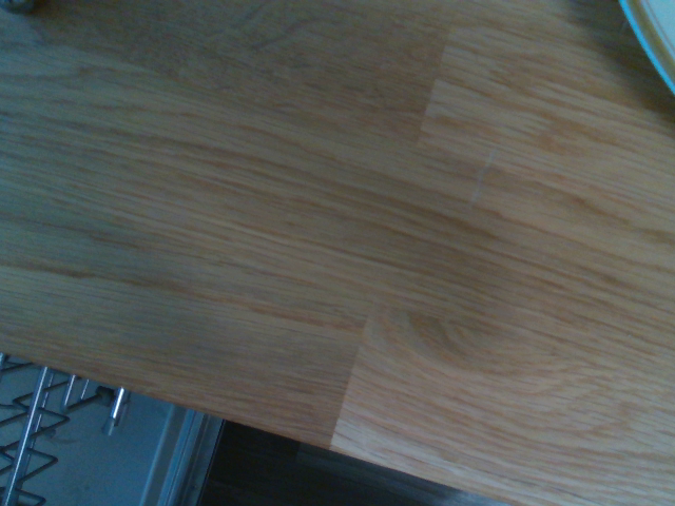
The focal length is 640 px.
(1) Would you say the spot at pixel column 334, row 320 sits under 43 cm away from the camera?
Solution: Yes.
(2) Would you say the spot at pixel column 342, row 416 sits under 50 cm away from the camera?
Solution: Yes.
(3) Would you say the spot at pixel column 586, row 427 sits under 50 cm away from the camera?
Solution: Yes.
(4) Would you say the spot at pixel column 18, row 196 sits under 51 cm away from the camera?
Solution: Yes.
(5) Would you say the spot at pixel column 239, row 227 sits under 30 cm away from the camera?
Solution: Yes.
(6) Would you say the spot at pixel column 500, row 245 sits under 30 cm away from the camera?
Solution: Yes.
